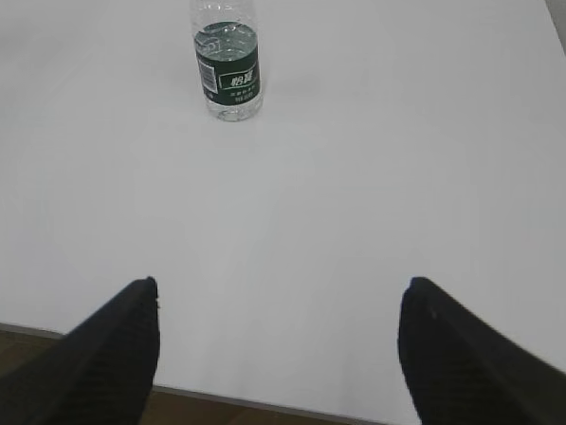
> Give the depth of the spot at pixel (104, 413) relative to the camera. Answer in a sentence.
The spot at pixel (104, 413) sits about 88 mm away.
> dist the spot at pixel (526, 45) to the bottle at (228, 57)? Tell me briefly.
~380 mm
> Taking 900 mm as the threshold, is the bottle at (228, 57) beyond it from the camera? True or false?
False
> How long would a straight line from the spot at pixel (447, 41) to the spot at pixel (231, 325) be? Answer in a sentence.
They're about 434 mm apart.
